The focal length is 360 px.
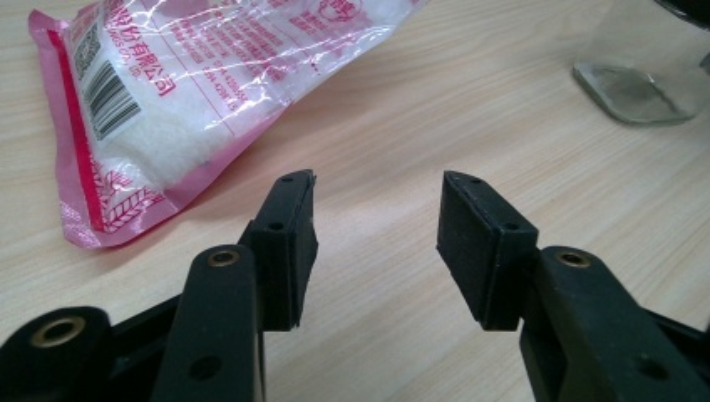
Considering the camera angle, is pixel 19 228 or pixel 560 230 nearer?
pixel 19 228

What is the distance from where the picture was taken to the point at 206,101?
148 mm

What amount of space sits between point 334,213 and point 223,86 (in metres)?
0.072

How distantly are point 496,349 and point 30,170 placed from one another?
215 mm

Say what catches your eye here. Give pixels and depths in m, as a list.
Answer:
- pouch (201, 92): 0.148 m

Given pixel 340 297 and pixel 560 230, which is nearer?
pixel 340 297

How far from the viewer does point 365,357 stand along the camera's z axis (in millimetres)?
135

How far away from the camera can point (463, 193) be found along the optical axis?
0.095m

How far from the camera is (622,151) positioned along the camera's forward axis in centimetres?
22.8

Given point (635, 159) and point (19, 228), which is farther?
point (635, 159)

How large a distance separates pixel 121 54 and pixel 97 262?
0.284 ft

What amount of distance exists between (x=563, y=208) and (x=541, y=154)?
39mm

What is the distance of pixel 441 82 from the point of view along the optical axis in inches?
9.58

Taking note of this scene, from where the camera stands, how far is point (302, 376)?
0.421 feet

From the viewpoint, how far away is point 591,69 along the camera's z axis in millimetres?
276

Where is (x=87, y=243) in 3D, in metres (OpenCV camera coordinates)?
(-0.100, 0.016, 0.135)

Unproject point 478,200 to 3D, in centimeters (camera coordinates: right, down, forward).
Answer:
(3.0, 0.0, 9.0)

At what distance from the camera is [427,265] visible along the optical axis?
16.1 cm
